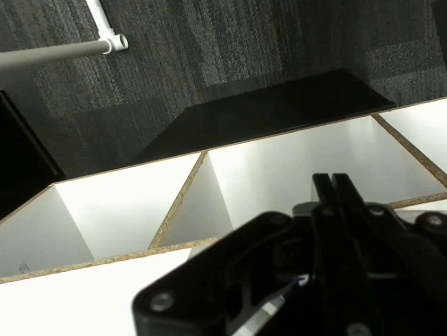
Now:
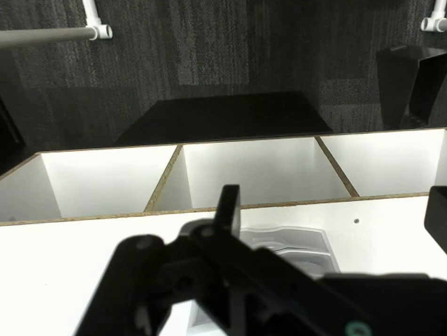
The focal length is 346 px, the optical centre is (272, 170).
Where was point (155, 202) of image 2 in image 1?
[166, 232]
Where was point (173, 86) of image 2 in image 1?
[200, 88]
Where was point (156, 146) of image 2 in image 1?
[177, 157]
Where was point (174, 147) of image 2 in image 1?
[197, 155]
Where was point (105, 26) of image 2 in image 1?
[118, 36]
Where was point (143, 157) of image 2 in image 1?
[164, 172]
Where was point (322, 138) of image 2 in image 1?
[382, 115]
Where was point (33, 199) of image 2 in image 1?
[50, 238]
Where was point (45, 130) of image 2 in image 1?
[80, 158]
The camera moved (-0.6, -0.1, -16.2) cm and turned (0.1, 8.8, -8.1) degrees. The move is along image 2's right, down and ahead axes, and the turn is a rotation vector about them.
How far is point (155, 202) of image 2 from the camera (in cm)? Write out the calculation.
Match in image 1: (166, 232)
Lens distortion: small
Corrected for the turn = (166, 232) rotated by (-0.1, -8.8, 8.1) degrees = (96, 216)
Disparity in x = 96 - 155 = -59 px
Pixels from centre = 96 - 272 = -176 px
Depth = (focal length * move right - pixels from centre * move ahead) / disparity = (346 * (-0.6) - (-176) * (-16.2)) / (-59) = (-207.6 - 2851.2) / (-59) = -3058.8 / (-59) = 51.8 cm
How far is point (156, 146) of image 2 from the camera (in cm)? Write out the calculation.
Match in image 1: (177, 157)
Lens distortion: small
Corrected for the turn = (177, 157) rotated by (-0.1, -8.8, 8.1) degrees = (120, 139)
Disparity in x = 120 - 156 = -36 px
Pixels from centre = 120 - 272 = -152 px
Depth = (focal length * move right - pixels from centre * move ahead) / disparity = (346 * (-0.6) - (-152) * (-16.2)) / (-36) = (-207.6 - 2462.4) / (-36) = -2670 / (-36) = 74.2 cm
